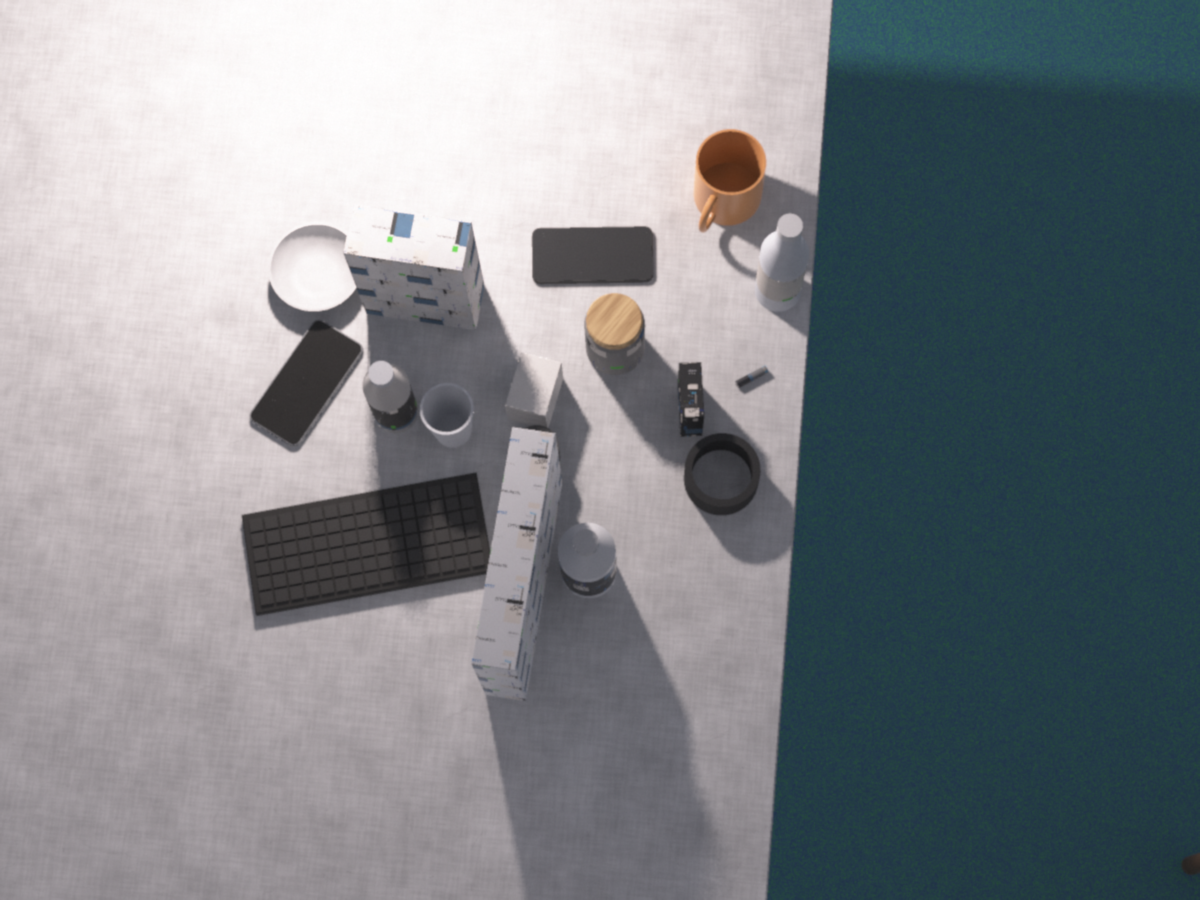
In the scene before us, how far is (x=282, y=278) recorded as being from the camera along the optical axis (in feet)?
9.07

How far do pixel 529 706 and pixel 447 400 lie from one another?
39.6 cm

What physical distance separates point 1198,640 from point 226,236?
63.13 inches

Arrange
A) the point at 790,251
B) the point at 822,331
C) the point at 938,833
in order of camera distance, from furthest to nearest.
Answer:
the point at 822,331
the point at 938,833
the point at 790,251

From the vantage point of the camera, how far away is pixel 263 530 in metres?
2.68

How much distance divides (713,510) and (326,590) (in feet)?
1.62

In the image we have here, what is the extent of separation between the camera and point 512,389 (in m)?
2.67

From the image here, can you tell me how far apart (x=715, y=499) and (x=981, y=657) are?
82.5cm

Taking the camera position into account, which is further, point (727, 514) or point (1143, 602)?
point (1143, 602)

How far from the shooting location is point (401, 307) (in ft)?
8.90

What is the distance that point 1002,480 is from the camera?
3361mm

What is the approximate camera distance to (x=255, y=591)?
2.66 meters

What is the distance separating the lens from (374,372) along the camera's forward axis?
2567 mm

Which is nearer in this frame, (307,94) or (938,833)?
(307,94)

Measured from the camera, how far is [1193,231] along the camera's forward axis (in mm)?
3464

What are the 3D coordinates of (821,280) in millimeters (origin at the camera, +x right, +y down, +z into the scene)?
(359, -275, 3453)

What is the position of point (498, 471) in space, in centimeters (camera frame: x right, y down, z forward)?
(-12.9, 2.7, 270.7)
